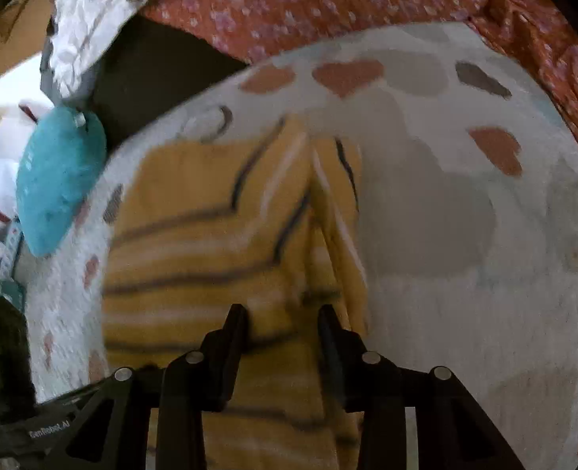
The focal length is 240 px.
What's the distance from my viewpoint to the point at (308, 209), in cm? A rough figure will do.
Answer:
14 cm.
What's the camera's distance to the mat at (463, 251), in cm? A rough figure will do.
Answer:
14 cm.
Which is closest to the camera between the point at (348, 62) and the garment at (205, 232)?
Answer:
The garment at (205, 232).
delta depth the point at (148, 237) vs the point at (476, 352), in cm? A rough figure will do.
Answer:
7 cm.
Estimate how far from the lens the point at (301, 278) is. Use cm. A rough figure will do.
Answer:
13 cm.
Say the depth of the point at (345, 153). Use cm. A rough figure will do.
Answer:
17 cm.
